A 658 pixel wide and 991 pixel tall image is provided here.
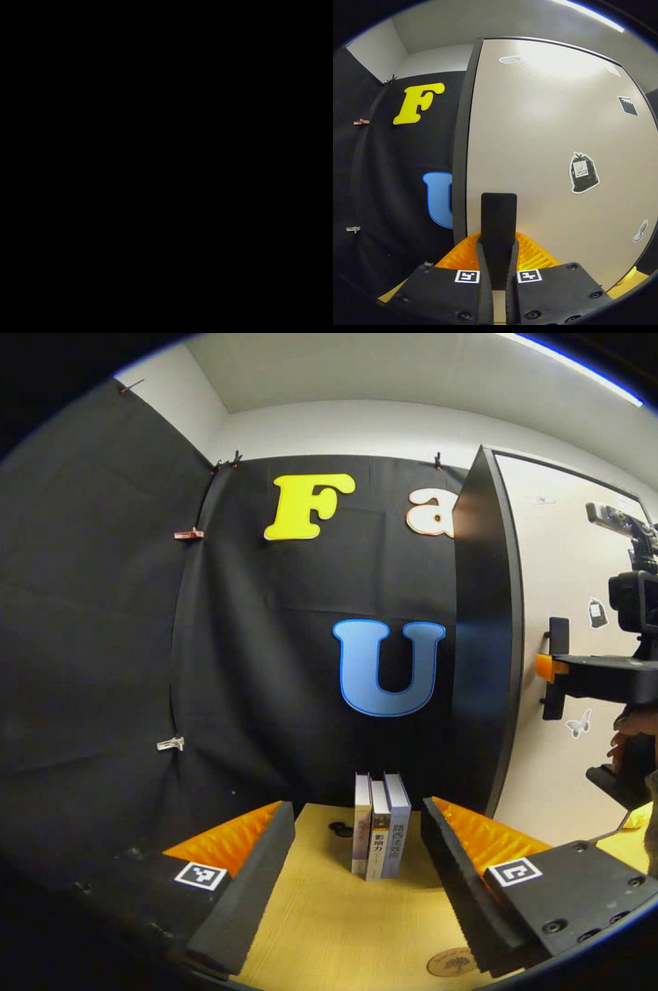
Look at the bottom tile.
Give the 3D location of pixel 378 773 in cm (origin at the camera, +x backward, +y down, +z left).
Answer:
(-82.1, 38.4, -14.4)

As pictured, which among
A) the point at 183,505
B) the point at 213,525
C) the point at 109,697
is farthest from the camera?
the point at 213,525

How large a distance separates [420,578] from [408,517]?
259 millimetres

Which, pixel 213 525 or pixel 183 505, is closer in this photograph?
pixel 183 505

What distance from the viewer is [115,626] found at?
550 millimetres

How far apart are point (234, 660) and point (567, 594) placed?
81.0cm

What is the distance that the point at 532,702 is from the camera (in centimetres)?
32.0

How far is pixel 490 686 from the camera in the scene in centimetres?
40.6

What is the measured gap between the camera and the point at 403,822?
0.442 metres

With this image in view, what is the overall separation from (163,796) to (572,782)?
98.2 cm

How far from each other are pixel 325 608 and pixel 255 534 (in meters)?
0.351

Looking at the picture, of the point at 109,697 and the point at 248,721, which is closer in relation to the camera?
the point at 109,697

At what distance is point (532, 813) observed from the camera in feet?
1.057

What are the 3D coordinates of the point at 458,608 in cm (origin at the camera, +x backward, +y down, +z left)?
(-64.8, -14.9, -31.1)

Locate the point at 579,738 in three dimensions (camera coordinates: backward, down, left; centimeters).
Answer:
(-29.9, 13.0, -36.8)

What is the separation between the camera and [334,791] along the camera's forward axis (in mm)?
845

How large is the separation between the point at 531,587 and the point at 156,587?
0.842 m

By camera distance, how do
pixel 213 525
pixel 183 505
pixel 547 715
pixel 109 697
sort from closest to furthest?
pixel 547 715 < pixel 109 697 < pixel 183 505 < pixel 213 525

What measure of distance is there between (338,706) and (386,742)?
185 mm

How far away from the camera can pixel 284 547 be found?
2.671 ft

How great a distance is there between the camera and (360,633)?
2.695ft

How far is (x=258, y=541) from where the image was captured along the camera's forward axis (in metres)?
0.810
